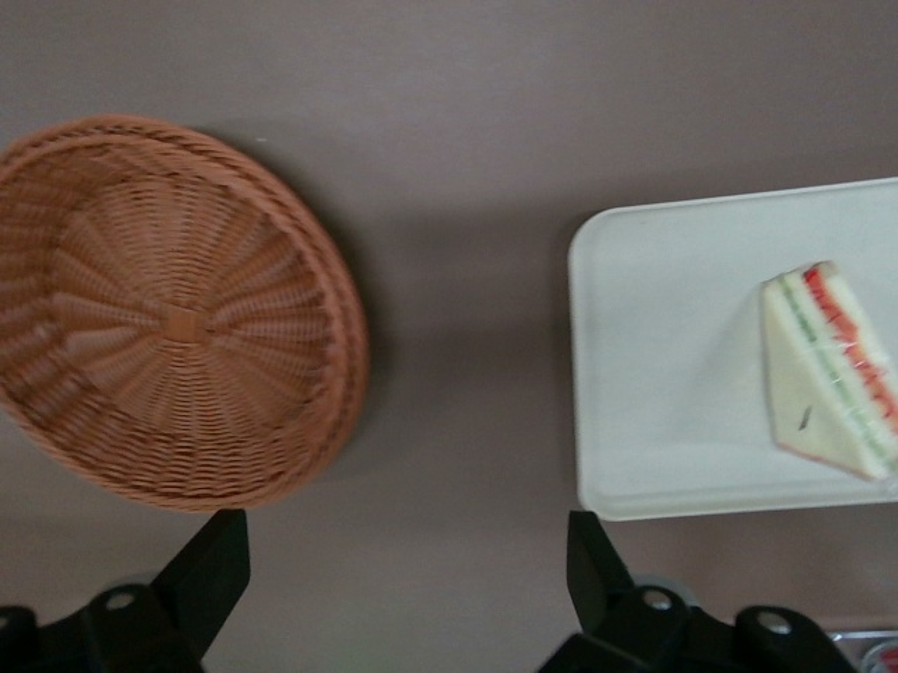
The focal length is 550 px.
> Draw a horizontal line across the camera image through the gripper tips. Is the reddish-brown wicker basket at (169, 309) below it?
No.
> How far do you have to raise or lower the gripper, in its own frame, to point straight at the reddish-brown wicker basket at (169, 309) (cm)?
Moving 3.7 centimeters up aligns it.
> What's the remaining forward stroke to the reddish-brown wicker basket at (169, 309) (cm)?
Looks like 26.0 centimeters.
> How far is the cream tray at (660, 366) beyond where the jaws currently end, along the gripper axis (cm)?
Approx. 26.4 centimeters.
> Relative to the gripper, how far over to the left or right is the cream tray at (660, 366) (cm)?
About 17.6 centimeters to the right, I think.
